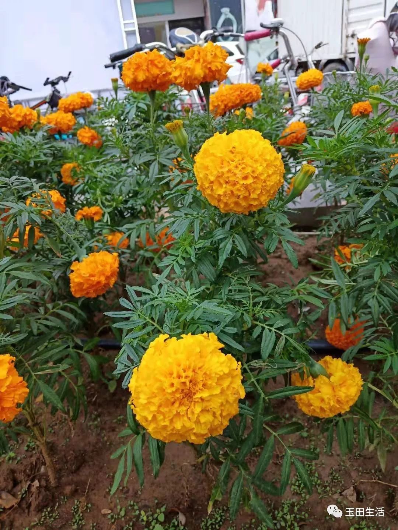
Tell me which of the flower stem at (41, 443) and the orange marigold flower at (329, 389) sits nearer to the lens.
orange marigold flower
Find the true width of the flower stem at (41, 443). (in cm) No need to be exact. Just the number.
1
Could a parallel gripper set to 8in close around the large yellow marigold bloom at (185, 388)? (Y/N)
Y.
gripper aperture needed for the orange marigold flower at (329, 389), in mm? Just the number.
67
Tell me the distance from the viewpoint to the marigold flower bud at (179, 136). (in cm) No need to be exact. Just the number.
45
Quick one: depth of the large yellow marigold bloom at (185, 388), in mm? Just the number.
339
